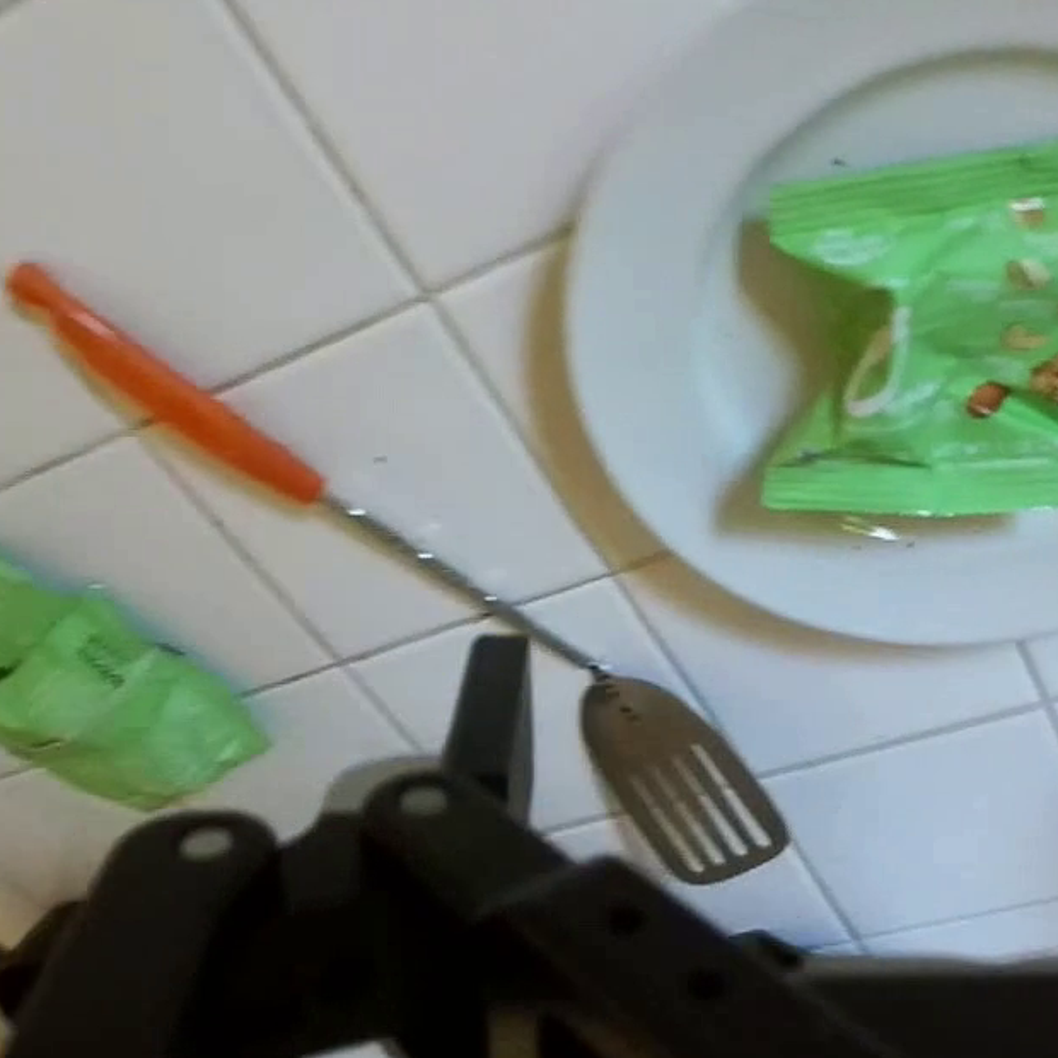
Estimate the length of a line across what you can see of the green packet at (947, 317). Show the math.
Actual size ~ 9.4 cm
Opposite edges: (943, 516), (951, 158)
Size in the image = sqrt((951 - 943)**2 + (516 - 158)**2) = 358 px
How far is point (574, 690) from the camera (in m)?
0.45
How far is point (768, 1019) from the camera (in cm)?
8.2
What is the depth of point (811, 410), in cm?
34.6
